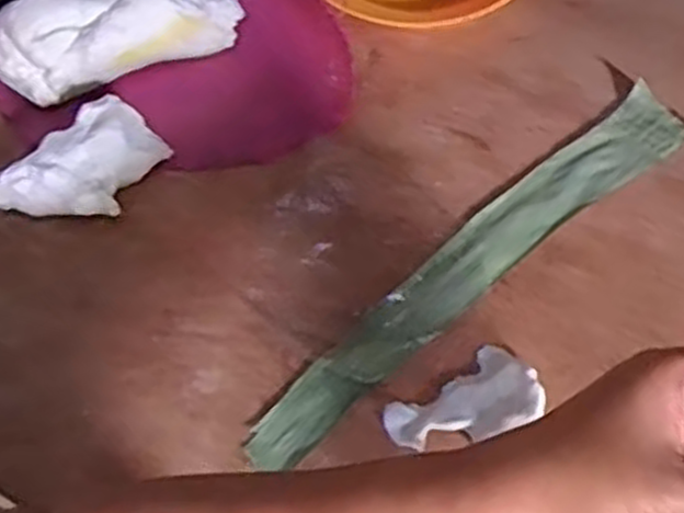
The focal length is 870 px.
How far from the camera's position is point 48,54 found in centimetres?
69.6

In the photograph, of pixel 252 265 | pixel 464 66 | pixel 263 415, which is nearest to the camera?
pixel 263 415

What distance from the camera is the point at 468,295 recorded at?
0.616 meters

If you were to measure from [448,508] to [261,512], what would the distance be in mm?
83

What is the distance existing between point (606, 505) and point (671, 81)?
0.470m

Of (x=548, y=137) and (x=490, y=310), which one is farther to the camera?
(x=548, y=137)

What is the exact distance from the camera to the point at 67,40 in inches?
27.44

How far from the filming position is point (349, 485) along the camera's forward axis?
1.230 ft

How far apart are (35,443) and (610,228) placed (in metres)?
0.424

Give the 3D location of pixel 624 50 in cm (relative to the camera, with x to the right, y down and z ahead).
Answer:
(24.6, -17.9, 72.4)

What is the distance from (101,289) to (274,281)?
0.417ft

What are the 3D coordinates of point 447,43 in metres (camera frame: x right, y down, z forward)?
(0.092, -0.186, 0.739)

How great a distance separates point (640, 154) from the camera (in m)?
0.658

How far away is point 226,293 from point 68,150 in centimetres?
15.9

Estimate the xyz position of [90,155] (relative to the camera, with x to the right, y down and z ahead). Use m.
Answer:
(-0.185, -0.076, 0.666)

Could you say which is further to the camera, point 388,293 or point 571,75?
point 571,75

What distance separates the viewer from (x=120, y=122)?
26.46 inches

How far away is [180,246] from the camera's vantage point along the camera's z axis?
0.677 m

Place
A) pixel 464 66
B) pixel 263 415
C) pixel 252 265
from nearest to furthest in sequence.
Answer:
pixel 263 415, pixel 252 265, pixel 464 66

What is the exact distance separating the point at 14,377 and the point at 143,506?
256 mm

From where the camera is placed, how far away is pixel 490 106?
0.703m

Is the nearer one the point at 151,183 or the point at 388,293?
the point at 388,293

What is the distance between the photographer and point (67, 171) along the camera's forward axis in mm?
656
